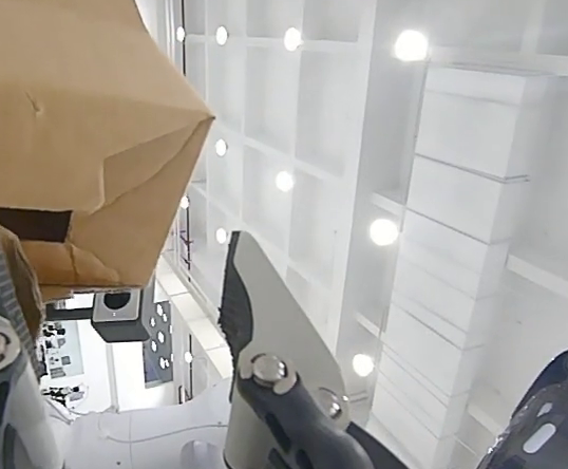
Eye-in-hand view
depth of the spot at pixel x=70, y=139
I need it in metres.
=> 0.15 metres
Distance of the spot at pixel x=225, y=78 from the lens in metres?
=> 6.70 metres
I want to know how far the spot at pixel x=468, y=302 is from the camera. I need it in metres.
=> 4.33 metres
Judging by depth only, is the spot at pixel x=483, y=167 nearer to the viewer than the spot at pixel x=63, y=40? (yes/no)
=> No
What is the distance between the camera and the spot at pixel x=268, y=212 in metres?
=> 6.34 metres
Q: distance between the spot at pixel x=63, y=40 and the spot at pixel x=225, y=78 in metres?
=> 6.86 metres
